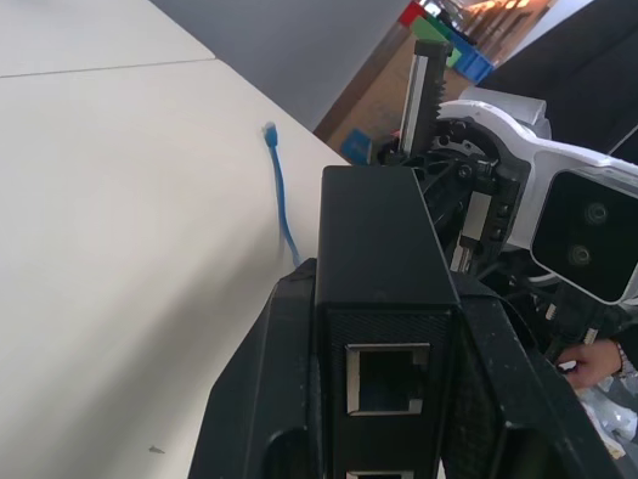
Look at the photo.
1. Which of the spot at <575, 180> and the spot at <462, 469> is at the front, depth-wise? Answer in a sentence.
The spot at <462, 469> is in front.
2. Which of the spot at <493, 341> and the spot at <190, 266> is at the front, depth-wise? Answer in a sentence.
The spot at <493, 341> is in front.
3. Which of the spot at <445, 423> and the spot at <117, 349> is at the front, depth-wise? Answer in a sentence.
The spot at <445, 423> is in front.
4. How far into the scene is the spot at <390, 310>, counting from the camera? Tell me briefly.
6.7 cm, roughly.
